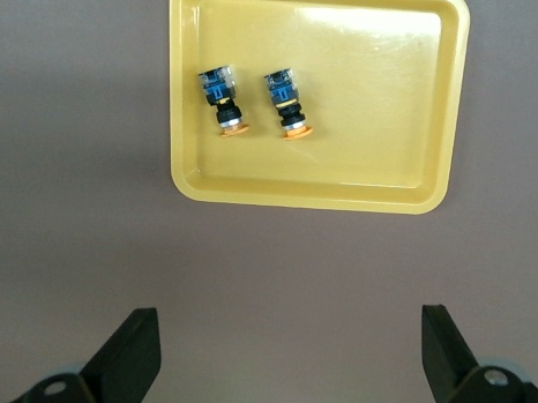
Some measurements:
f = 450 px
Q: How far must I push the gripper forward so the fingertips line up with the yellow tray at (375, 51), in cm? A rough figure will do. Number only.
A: 38
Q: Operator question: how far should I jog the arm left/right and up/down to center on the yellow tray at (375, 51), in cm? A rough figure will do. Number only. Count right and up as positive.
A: [8, 13]
